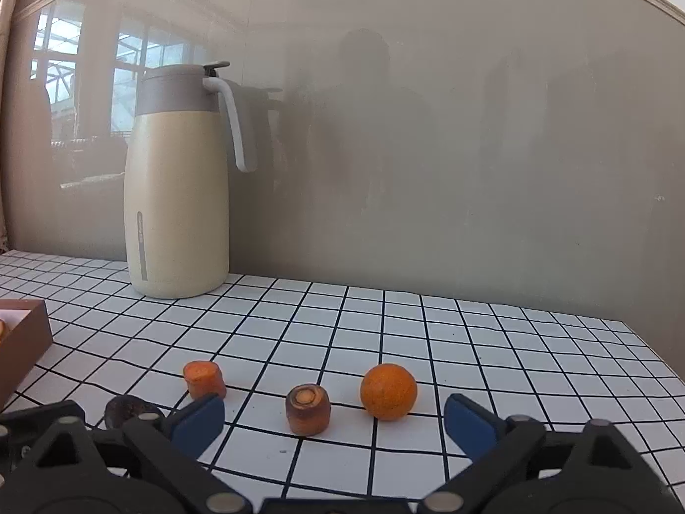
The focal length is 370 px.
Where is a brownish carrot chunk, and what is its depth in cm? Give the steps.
Position in the image: (308, 410)
Edge pixels: (304, 384), (312, 436)
Size in pixels = √((312 − 304)² + (436 − 384)²) = 53 px
Real size ≈ 3.5 cm
Depth = focal length × real size ÷ size in pixels = 370 × 3.5 ÷ 53 = 24.4 cm
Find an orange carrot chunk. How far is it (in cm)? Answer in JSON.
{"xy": [204, 380], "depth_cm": 24.4}
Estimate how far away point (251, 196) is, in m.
0.479
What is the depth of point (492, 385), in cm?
29.6
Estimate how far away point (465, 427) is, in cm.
11.5
